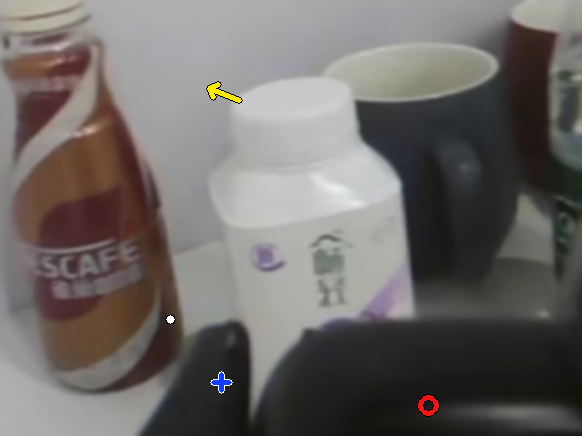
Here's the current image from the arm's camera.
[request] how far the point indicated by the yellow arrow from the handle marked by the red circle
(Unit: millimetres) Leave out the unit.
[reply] 368
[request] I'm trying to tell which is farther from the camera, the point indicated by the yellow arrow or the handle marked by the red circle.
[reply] point indicated by the yellow arrow
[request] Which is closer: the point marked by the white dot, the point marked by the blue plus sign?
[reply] point marked by the blue plus sign
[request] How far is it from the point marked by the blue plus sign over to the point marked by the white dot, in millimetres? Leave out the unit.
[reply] 267
